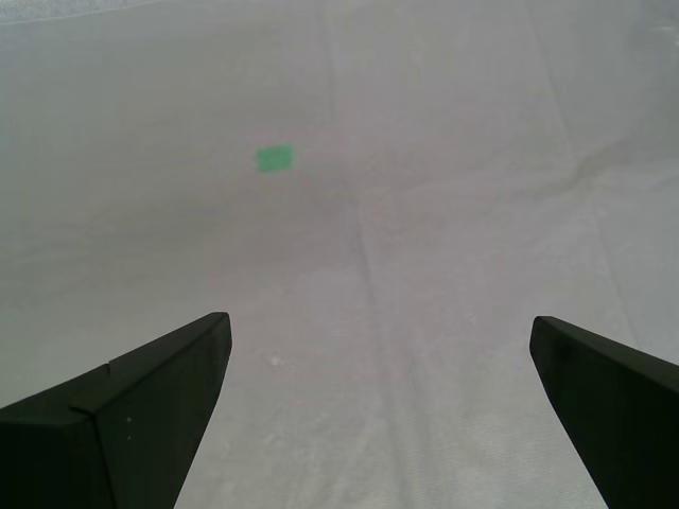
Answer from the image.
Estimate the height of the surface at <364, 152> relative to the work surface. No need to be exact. About 0.00 m.
